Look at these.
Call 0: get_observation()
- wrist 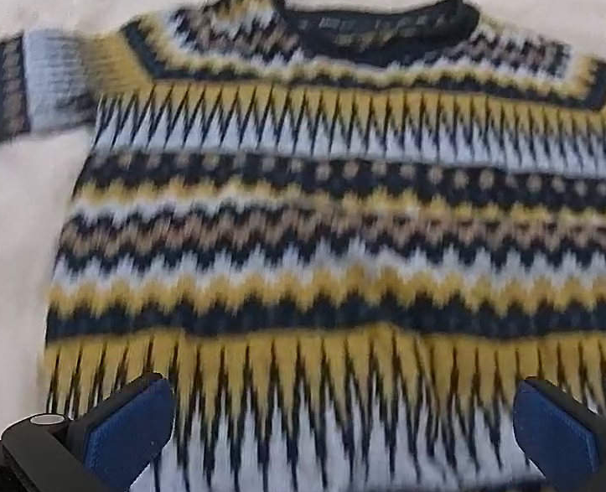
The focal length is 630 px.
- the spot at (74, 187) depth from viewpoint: 34.6 cm
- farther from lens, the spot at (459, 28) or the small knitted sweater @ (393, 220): The spot at (459, 28)
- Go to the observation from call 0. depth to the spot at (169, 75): 43.6 cm
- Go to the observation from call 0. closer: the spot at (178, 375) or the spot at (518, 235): The spot at (178, 375)
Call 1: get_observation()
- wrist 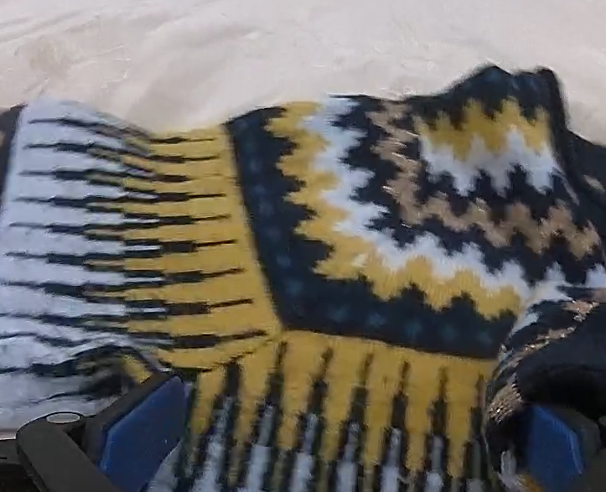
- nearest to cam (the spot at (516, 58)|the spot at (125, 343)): The spot at (125, 343)
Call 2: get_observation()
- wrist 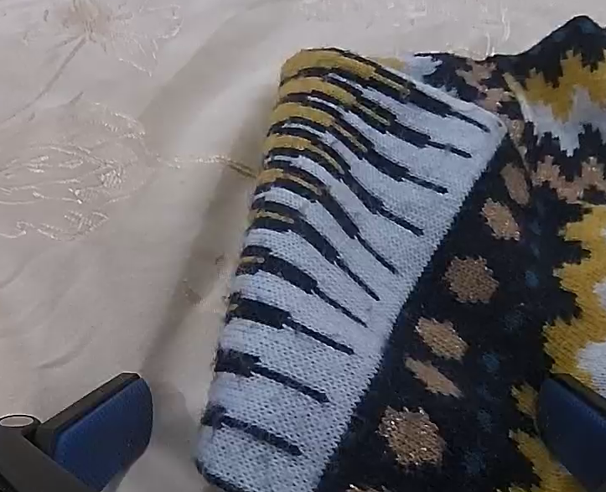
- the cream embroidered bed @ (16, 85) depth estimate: 19.3 cm
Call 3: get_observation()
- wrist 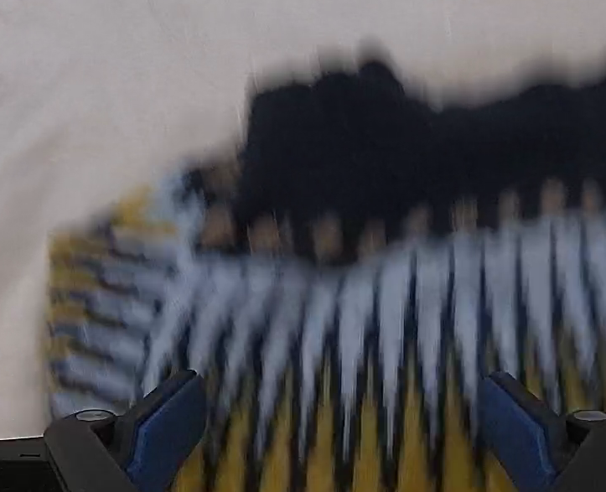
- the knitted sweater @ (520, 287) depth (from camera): 17.9 cm
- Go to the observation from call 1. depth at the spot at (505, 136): 22.8 cm
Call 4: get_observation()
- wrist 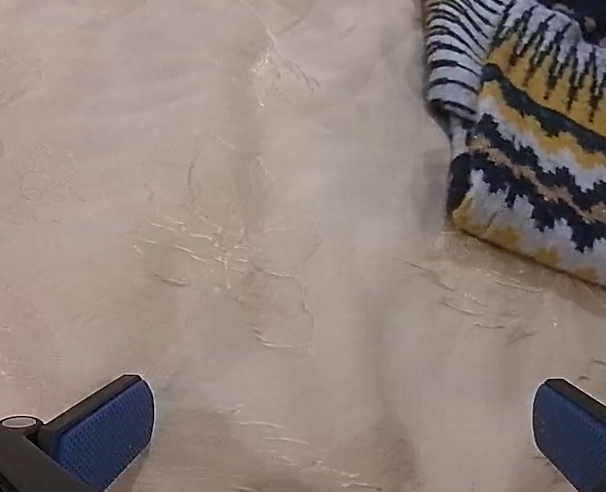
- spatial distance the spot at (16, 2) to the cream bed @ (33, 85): 5.8 cm
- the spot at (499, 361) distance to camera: 17.9 cm
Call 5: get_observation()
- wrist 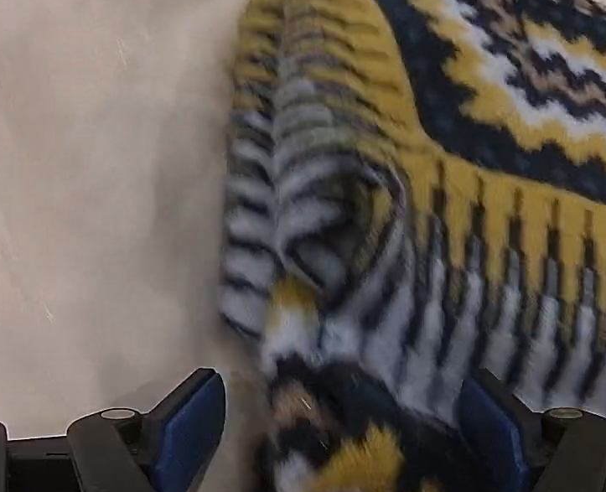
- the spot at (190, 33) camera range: 19.5 cm
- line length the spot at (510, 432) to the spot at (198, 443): 5.6 cm
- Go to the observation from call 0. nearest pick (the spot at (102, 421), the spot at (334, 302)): The spot at (102, 421)
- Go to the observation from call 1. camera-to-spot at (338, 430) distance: 16.0 cm
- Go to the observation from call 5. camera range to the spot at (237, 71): 18.9 cm
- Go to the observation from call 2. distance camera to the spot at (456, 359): 12.5 cm
